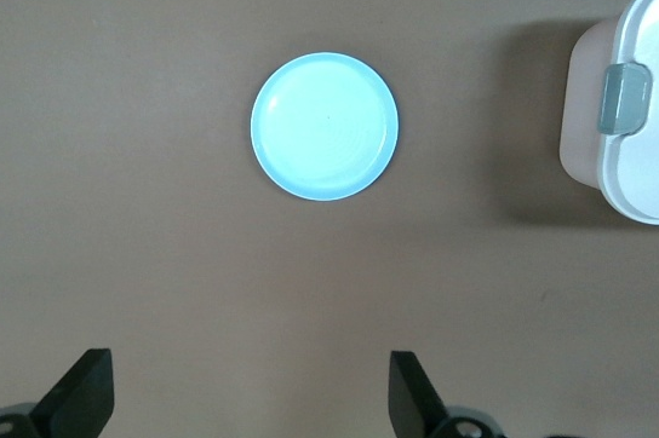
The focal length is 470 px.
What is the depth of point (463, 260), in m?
0.629
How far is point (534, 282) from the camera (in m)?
0.627
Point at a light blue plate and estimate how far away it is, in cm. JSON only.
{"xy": [322, 113], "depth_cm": 60.0}
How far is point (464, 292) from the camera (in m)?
0.637
